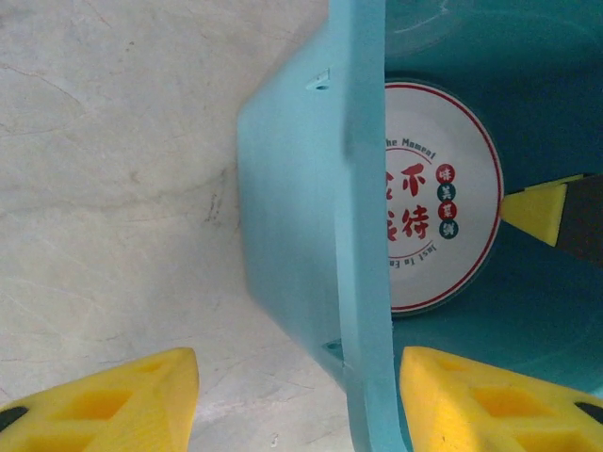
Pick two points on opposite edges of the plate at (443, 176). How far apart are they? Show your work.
Actual size ~ 16.4 cm
Edges: (444, 92), (444, 300)
Apparent size = 300 - 92 = 208 px
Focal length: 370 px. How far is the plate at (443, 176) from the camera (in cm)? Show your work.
Distance = focal length * actual size / apparent size = 370 * 16.4 / 208 = 29.2 cm
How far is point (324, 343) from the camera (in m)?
0.151
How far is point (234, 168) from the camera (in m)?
0.281
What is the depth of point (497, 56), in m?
0.273
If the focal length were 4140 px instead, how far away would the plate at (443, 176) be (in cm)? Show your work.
Distance = focal length * actual size / apparent size = 4140 * 16.4 / 208 = 326.4 cm
